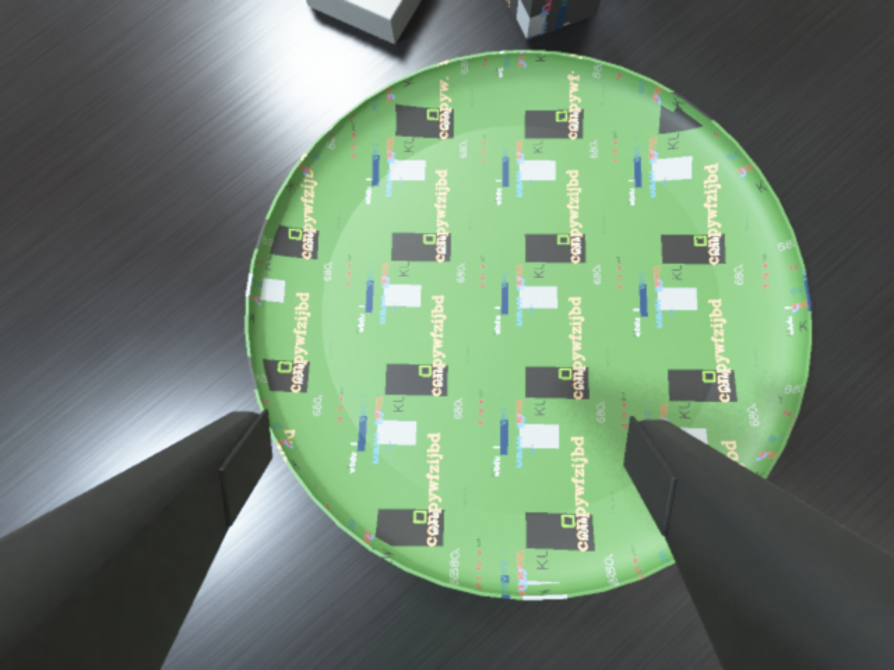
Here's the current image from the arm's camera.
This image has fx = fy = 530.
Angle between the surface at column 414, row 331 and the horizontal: 0°
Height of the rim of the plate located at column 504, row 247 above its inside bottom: 1.5 cm
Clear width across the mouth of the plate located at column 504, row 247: 23.0 cm
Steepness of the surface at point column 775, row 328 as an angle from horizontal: 24°
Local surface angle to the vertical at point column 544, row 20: 0°
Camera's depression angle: 79°
